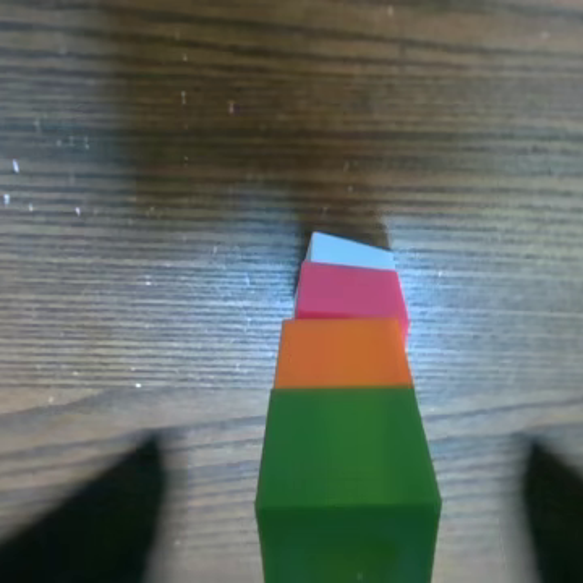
Would the white cube @ 350,251 need a longer hook than the orange cube @ 342,352 to pull it in to the camera?
A) yes
B) no
A

If the camera moved only as far as the green cube @ 347,470 is away, would it still fall short of the pink cube @ 350,292?
A) yes
B) no
A

